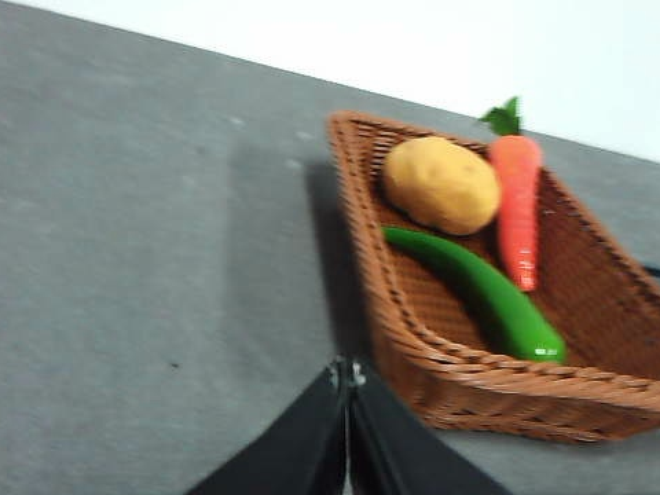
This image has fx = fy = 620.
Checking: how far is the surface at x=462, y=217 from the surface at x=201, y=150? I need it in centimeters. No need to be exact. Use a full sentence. A string stretched from the surface at x=462, y=217 to the surface at x=201, y=150 would measure 21 cm.
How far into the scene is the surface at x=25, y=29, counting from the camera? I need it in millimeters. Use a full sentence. In camera coordinates, the surface at x=25, y=29 has a depth of 616 mm.
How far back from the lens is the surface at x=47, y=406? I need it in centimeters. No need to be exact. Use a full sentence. In camera coordinates, the surface at x=47, y=406 has a depth of 26 cm.
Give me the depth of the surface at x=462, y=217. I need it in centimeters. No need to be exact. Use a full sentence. Looking through the camera, the surface at x=462, y=217 is about 44 cm away.
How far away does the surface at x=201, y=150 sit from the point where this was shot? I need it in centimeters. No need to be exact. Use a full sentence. The z-distance from the camera to the surface at x=201, y=150 is 50 cm.
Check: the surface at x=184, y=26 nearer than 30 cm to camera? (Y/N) N.
